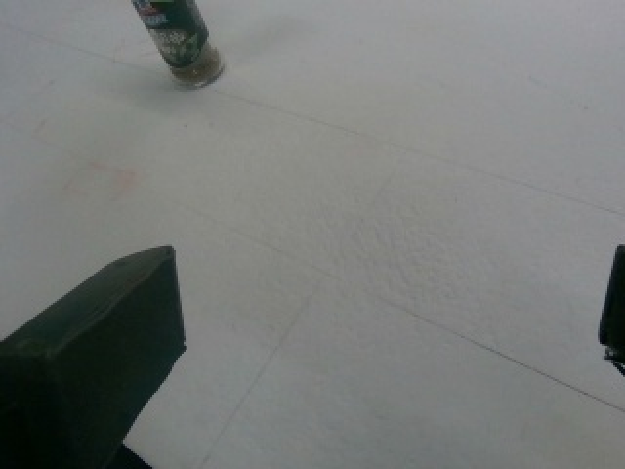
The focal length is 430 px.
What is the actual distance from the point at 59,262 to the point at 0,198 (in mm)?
84

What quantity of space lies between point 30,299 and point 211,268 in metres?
0.104

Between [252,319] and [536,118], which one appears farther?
[536,118]

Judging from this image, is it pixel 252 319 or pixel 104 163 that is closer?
pixel 252 319

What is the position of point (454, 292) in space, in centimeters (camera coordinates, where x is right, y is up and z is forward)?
(6.7, -2.7, 19.4)

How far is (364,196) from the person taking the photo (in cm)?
23.7

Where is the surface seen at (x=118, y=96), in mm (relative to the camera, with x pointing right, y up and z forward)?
(-148, 106, 338)

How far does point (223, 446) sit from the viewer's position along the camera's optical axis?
0.181m

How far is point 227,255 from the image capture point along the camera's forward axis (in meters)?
0.234

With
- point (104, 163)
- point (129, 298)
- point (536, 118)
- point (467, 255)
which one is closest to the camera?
point (129, 298)

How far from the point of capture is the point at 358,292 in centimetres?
20.5

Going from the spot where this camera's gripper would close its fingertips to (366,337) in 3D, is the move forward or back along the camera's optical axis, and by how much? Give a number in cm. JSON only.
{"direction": "forward", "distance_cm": 8.1}

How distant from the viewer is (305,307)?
207 mm

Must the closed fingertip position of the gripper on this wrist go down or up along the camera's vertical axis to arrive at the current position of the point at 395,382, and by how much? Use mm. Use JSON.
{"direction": "down", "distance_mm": 57}

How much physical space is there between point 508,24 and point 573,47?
0.050 metres

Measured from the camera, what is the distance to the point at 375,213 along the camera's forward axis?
22.8 centimetres

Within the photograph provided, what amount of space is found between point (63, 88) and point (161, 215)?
182mm

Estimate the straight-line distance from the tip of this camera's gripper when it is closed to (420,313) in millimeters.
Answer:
92

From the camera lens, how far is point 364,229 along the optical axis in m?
0.224

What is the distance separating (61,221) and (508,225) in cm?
26.2

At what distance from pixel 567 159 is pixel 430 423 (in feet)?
0.520

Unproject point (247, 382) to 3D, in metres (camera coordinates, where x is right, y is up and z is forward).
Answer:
(-0.029, -0.066, 0.194)

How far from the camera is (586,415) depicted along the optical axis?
0.156 metres

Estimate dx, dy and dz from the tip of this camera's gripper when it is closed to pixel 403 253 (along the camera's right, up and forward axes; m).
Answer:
(0.027, -0.003, 0.101)

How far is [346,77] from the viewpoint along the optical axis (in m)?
0.297

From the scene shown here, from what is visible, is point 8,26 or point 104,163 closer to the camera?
point 104,163

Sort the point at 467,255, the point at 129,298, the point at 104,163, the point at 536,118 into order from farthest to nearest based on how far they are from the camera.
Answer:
the point at 104,163 → the point at 536,118 → the point at 467,255 → the point at 129,298
